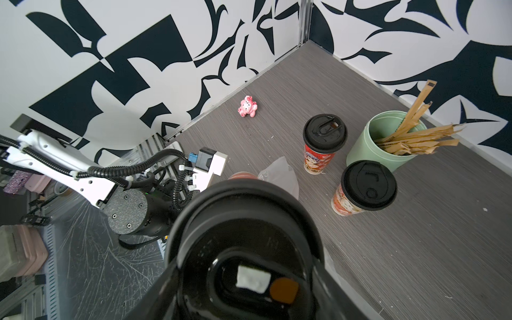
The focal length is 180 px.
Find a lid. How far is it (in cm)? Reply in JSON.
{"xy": [368, 182], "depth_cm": 31.6}
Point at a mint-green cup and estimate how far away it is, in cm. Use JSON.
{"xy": [383, 124], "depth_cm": 41.9}
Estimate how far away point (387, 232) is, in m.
0.435
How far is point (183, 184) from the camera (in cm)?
31.6
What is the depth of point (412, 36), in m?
0.476
